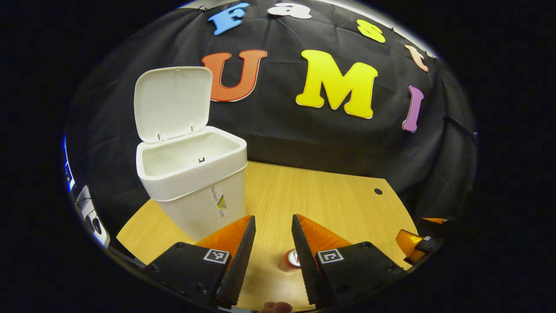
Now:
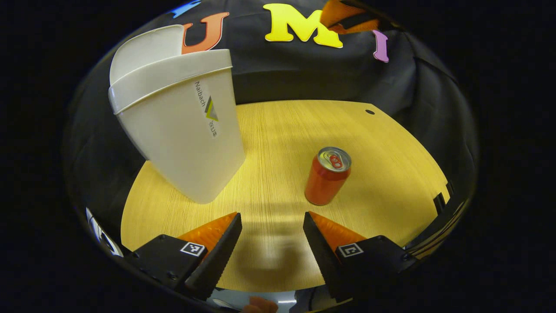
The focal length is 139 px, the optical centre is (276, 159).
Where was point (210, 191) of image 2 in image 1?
hidden
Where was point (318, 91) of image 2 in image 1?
[334, 164]
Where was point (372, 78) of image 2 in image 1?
[394, 151]
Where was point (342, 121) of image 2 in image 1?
[344, 203]
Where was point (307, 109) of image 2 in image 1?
[317, 184]
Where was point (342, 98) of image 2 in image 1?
[355, 172]
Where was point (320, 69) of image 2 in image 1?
[342, 144]
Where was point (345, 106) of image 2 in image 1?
[355, 182]
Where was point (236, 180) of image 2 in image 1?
hidden
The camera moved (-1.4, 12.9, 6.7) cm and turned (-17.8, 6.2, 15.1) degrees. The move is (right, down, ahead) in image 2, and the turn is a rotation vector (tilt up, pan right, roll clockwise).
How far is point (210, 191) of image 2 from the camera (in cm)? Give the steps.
In image 1: hidden, so can't triangulate
Depth ~ 24.2 cm
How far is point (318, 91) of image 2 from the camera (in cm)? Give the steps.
In image 1: (334, 164)
Lens distortion: too large to triangulate
Depth ~ 55.1 cm
